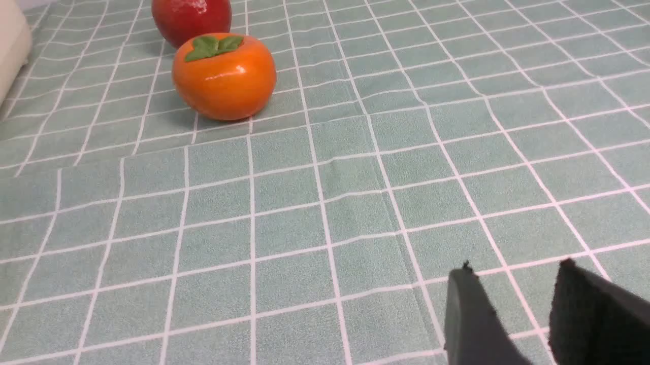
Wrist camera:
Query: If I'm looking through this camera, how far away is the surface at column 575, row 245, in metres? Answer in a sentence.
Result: The surface at column 575, row 245 has a depth from the camera of 0.259 m.
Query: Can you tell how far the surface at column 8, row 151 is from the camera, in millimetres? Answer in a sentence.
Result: The estimated depth of the surface at column 8, row 151 from the camera is 404 mm.
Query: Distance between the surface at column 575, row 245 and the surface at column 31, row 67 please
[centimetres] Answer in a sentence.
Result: The surface at column 575, row 245 and the surface at column 31, row 67 sit about 57.5 cm from each other.
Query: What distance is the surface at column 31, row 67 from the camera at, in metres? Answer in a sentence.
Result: The distance between the lens and the surface at column 31, row 67 is 0.525 m.
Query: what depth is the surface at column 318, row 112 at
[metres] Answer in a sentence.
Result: Relative to the camera, the surface at column 318, row 112 sits at a depth of 0.390 m.
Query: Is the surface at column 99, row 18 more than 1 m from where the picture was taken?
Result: nope
